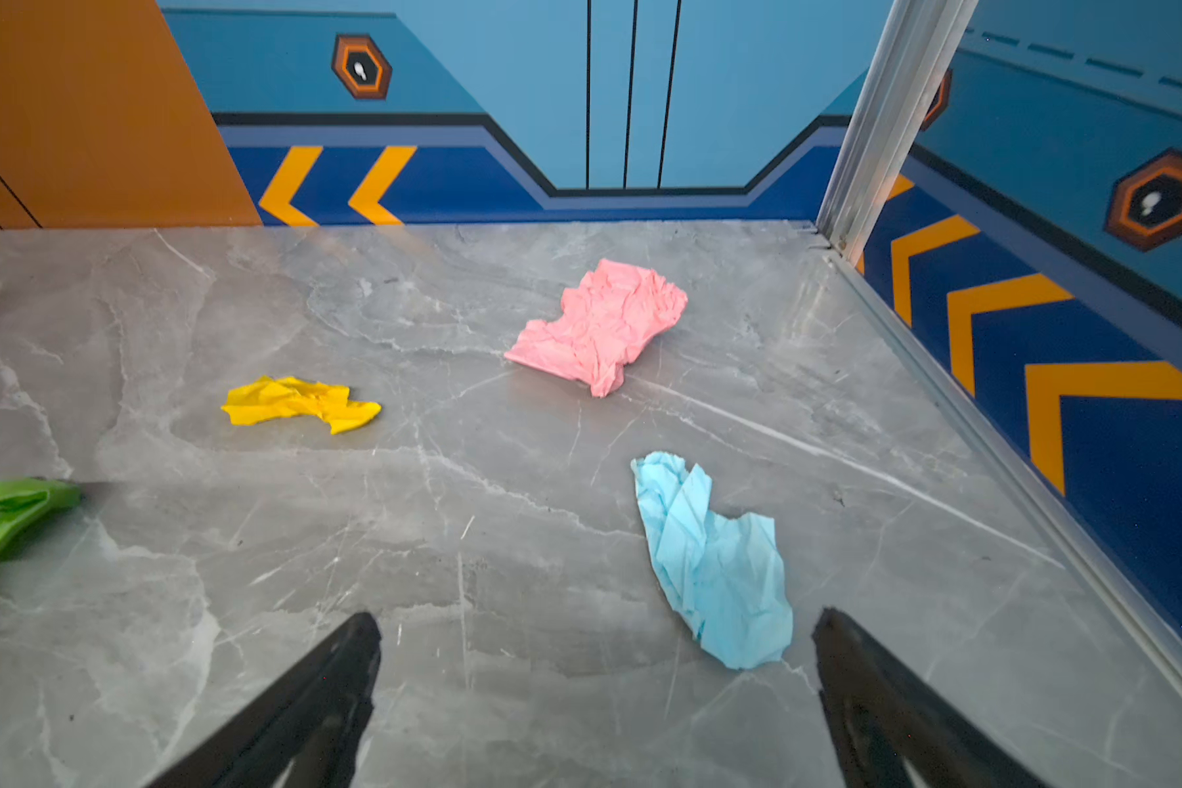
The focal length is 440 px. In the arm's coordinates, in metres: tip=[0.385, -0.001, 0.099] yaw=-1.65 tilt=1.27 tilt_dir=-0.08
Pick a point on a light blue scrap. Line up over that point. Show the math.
Light blue scrap: pixel (714, 567)
Spot straight below the gripper: (586, 730)
Gap right in the image ≈ 0.054 m
Gap up in the image ≈ 0.051 m
Image right, in the arm's axes = (cos(yaw), sin(yaw)) = (cos(-1.65), sin(-1.65)) = (-0.079, -0.997)
Image up, in the arm's axes = (-sin(yaw), cos(yaw)) = (0.997, -0.079)
Move = gap right × image right + gap up × image up = 0.054 × (-0.079, -0.997) + 0.051 × (0.997, -0.079) = (0.047, -0.058) m
Goal = tip + move = (0.385, -0.001) + (0.047, -0.058) = (0.432, -0.059) m
Distance to move = √(0.047² + (-0.058)²) = 0.075 m
Lined up before the move (within 0.02 m)? 0.075 ≥ 0.02, so no
